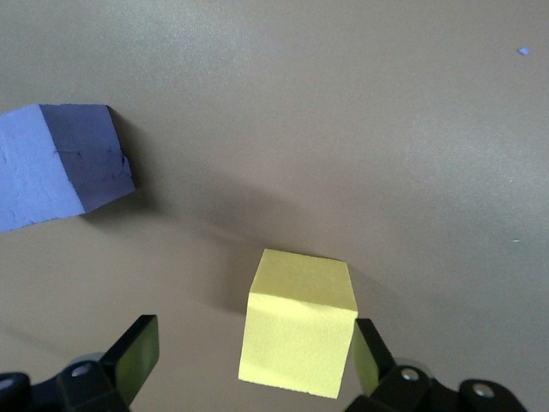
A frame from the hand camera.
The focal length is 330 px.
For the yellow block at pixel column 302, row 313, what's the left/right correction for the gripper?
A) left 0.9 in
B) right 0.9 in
B) right 0.9 in
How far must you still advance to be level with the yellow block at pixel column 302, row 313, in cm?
1.7 cm
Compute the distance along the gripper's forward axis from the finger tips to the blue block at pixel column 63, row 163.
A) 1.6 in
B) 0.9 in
B) 0.9 in
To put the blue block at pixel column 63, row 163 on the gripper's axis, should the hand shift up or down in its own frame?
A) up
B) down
A) up
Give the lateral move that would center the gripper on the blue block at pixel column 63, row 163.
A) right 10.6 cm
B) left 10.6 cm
B) left 10.6 cm
